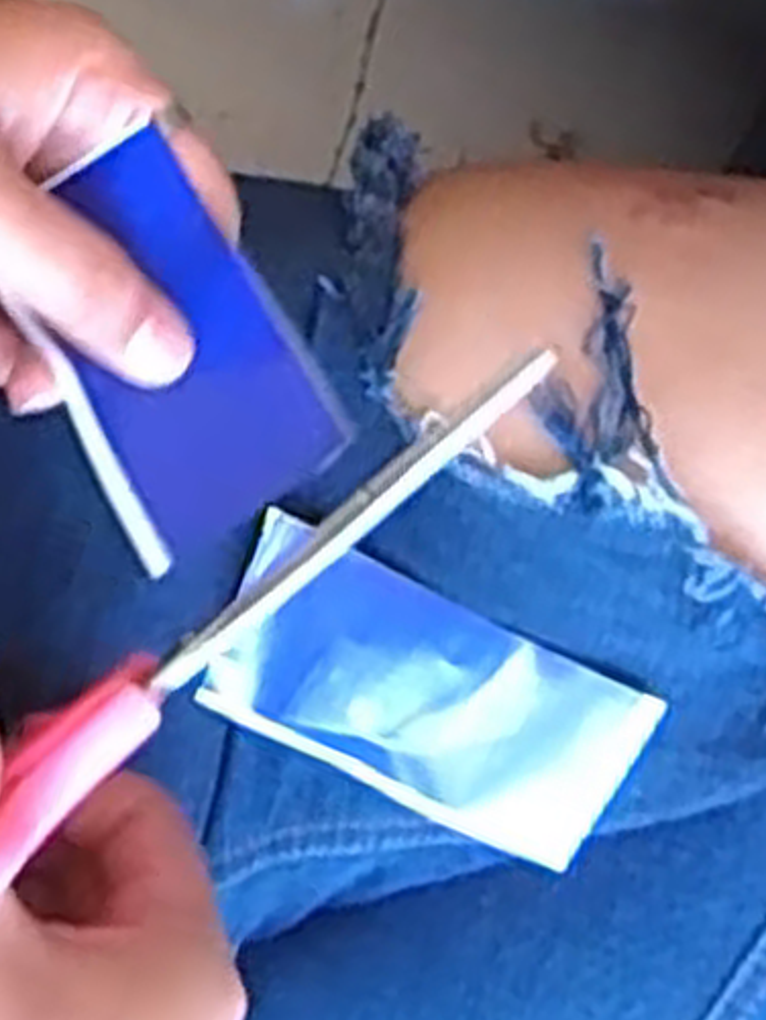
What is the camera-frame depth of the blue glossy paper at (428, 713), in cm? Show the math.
Edge pixels: (251, 627), (611, 804)
Physical size across the line of sight ~ 8.3 cm
Size in the image = sqrt((611 - 251)**2 + (804 - 627)**2) = 401 px
Focal length ~ 1620 px
Depth = focal length * physical size / size in the image = 1620 * 8.3 / 401 = 33.5 cm
